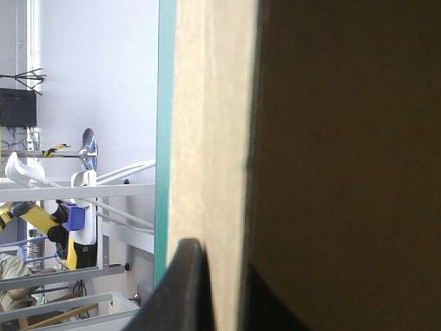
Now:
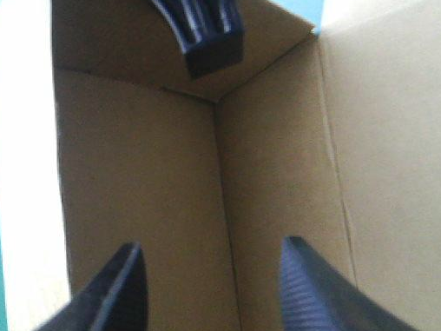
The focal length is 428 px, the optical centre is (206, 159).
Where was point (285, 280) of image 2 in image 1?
on the gripper
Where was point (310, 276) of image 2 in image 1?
on the gripper
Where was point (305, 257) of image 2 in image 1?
on the gripper
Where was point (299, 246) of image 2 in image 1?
on the gripper
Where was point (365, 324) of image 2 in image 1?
on the gripper
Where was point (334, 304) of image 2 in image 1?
on the gripper
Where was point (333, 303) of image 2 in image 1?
on the gripper
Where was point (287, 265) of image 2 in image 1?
on the gripper
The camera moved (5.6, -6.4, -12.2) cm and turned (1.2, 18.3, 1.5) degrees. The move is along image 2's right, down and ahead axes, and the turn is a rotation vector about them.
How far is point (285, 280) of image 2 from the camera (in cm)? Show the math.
In image 1: it moves with the camera, so can't triangulate
Depth by eye: about 10.9 cm
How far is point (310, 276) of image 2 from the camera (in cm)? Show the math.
In image 1: it moves with the camera, so can't triangulate
Depth by eye: about 9.2 cm
